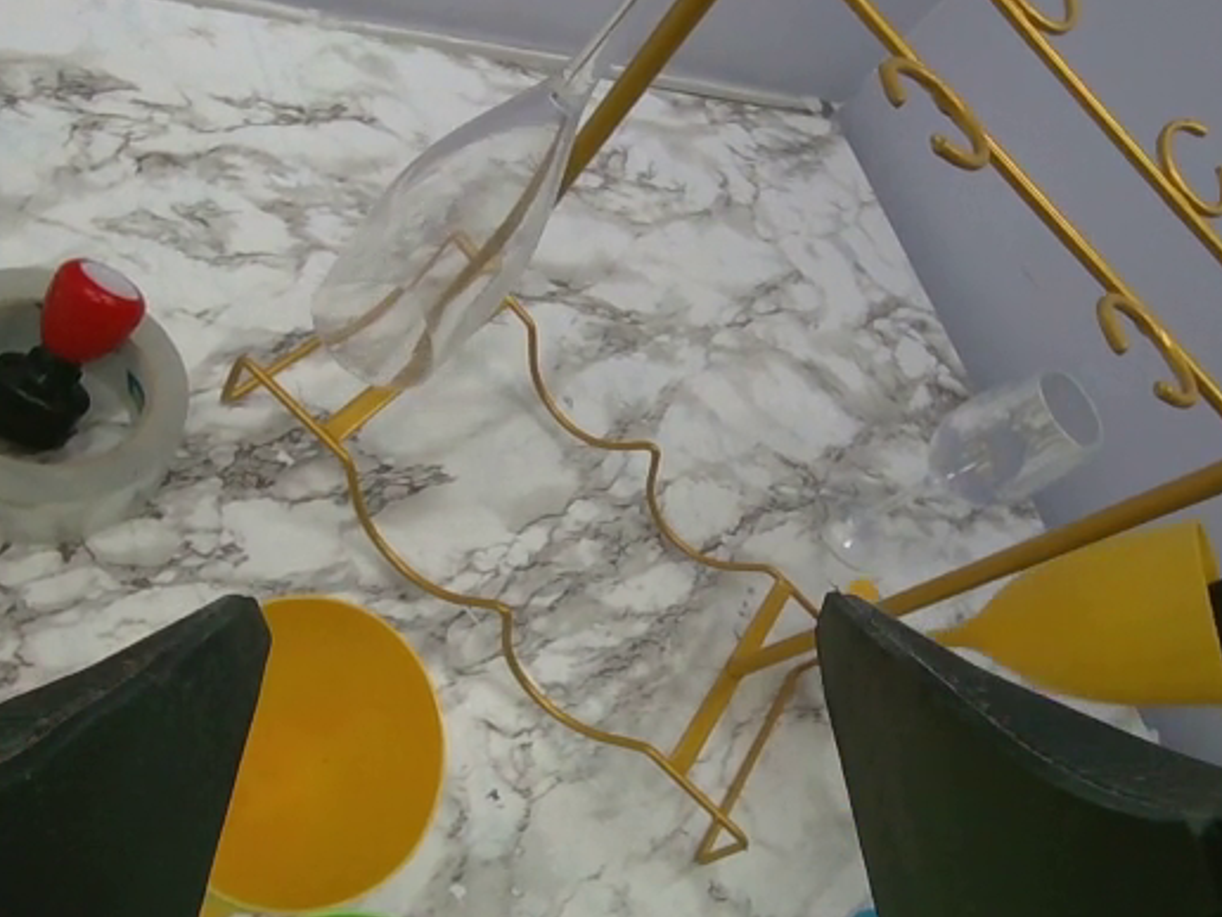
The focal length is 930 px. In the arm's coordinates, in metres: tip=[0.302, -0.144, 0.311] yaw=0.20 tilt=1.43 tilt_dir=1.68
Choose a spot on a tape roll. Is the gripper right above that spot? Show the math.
Tape roll: at (13, 486)
Spot straight below the gripper: (187, 870)
Gap right in the picture ≈ -0.098 m
Gap up in the picture ≈ 0.125 m
Picture right, in the arm's axes = (cos(yaw), sin(yaw)) = (cos(0.20), sin(0.20)) = (0.980, 0.199)
Picture up, in the arm's axes = (-sin(yaw), cos(yaw)) = (-0.199, 0.980)
Move = gap right × picture right + gap up × picture up = -0.098 × (0.980, 0.199) + 0.125 × (-0.199, 0.980) = (-0.121, 0.103) m
Goal = tip + move = (0.302, -0.144) + (-0.121, 0.103) = (0.181, -0.041) m
Distance to move = √((-0.121)² + 0.103²) = 0.159 m
Lined up (within 0.02 m)? 0.159 ≥ 0.02, so no
